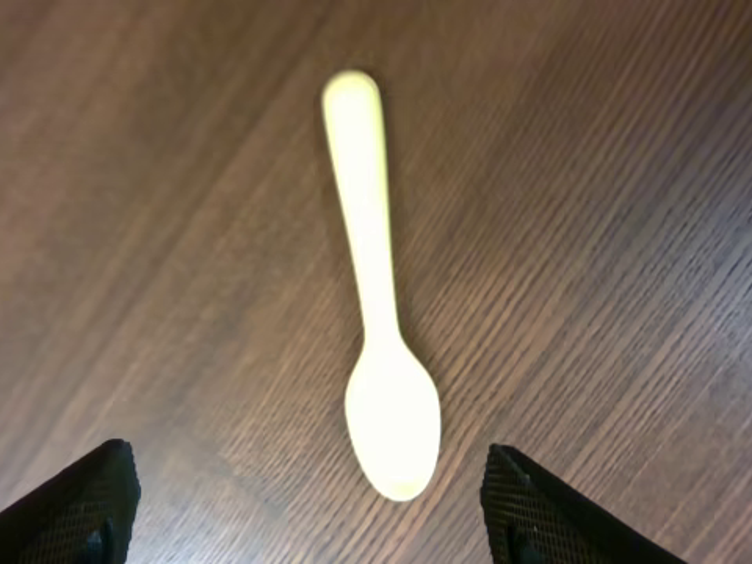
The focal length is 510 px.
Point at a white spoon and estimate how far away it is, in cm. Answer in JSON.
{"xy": [392, 397], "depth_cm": 18.9}
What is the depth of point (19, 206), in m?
0.23
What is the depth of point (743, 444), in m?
0.17
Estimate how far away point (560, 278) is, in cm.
18.5
